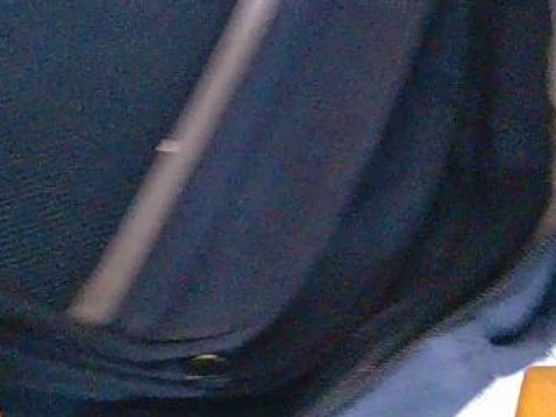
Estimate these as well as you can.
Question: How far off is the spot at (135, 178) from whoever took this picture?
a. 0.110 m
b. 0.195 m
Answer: b. 0.195 m

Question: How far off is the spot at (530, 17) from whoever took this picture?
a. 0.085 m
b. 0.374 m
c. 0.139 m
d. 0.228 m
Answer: d. 0.228 m

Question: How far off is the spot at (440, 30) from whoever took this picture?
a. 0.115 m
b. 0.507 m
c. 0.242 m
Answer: c. 0.242 m

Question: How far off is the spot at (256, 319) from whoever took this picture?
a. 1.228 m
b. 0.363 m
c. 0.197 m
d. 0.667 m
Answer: c. 0.197 m

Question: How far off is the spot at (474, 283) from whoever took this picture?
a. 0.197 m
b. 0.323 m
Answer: a. 0.197 m

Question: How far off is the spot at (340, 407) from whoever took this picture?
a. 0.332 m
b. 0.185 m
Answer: b. 0.185 m

